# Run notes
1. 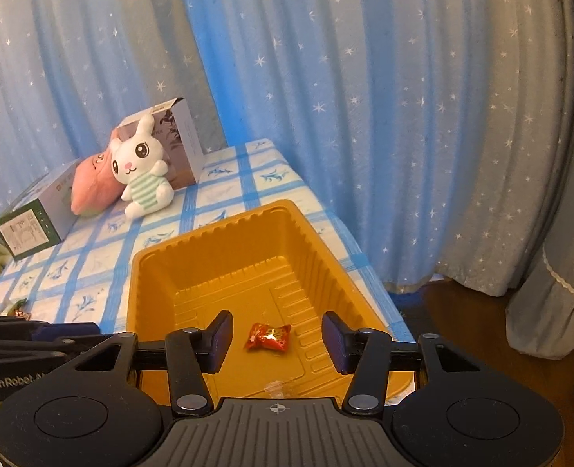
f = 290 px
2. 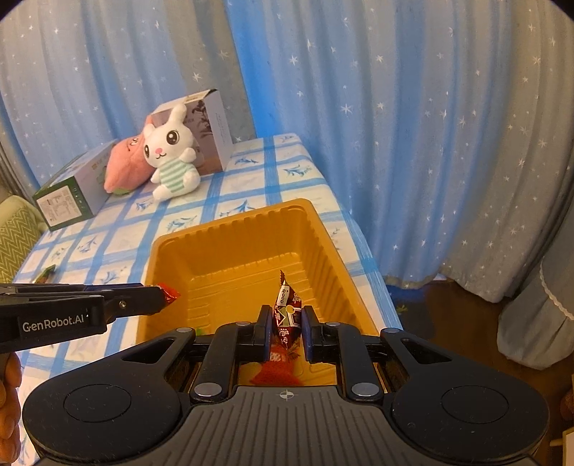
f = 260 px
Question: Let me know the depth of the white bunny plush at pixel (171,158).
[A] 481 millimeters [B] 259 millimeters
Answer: A

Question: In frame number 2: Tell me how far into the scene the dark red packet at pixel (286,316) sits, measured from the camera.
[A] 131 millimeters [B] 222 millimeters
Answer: A

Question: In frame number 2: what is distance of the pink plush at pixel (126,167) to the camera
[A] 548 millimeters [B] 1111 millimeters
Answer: A

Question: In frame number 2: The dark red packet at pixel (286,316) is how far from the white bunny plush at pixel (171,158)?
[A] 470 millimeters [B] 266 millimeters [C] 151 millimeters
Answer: A

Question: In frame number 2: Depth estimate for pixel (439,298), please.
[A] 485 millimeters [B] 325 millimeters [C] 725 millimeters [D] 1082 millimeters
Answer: D

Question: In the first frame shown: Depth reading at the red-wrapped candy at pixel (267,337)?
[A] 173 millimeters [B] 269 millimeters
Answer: B

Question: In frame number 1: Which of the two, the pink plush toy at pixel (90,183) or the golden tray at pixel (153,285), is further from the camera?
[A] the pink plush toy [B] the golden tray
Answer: A

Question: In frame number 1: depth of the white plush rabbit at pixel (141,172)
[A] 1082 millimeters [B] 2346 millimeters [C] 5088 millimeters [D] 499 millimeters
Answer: D

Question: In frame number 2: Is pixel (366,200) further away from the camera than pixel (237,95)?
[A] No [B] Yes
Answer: B

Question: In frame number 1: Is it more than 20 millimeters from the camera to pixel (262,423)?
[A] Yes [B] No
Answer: A

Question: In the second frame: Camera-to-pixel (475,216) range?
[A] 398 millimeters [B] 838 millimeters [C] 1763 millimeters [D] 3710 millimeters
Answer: B

